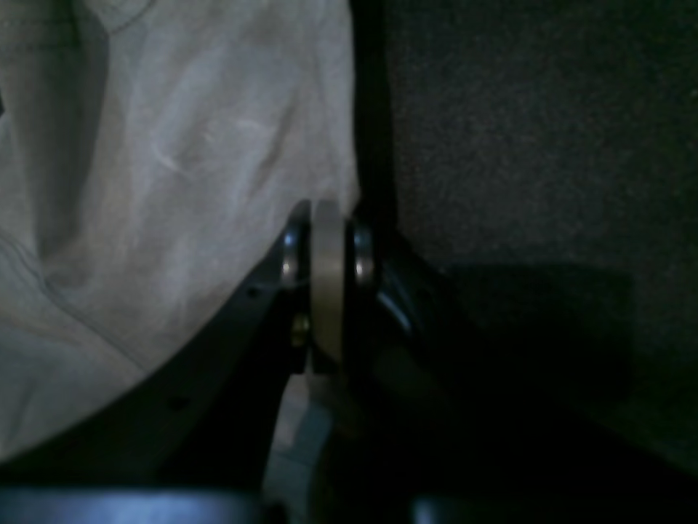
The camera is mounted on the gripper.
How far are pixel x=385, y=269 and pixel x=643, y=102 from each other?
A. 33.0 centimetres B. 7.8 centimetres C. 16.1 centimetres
B. 7.8 centimetres
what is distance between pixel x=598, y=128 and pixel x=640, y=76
1.5 centimetres.
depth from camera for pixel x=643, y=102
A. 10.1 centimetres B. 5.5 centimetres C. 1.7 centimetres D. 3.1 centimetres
A. 10.1 centimetres
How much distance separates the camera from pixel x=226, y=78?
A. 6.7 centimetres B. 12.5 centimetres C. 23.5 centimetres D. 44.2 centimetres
B. 12.5 centimetres
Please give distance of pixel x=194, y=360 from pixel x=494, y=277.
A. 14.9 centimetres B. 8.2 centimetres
B. 8.2 centimetres
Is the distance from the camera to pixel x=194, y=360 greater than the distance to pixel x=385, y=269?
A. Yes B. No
B. No
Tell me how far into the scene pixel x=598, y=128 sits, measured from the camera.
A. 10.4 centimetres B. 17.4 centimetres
A. 10.4 centimetres
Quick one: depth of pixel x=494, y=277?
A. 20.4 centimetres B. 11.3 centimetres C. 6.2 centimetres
B. 11.3 centimetres
